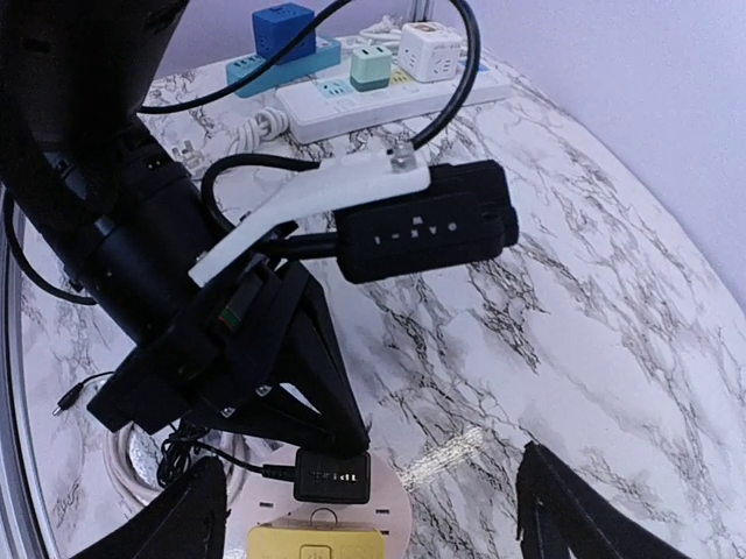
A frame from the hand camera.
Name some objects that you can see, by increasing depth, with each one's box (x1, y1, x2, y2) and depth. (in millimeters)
1. black cable: [254, 233, 338, 261]; 124 mm
2. white power strip: [228, 445, 413, 559]; 199 mm
3. white coiled cable: [103, 424, 247, 514]; 214 mm
4. black cable: [156, 422, 295, 488]; 217 mm
5. black cable: [52, 372, 114, 417]; 236 mm
6. white coiled cable: [244, 107, 290, 153]; 390 mm
7. blue cube: [253, 3, 316, 64]; 391 mm
8. white power strip: [276, 61, 511, 144]; 397 mm
9. white plug adapter: [399, 22, 463, 83]; 401 mm
10. teal power strip: [226, 37, 342, 98]; 474 mm
11. white coiled cable: [359, 15, 401, 51]; 571 mm

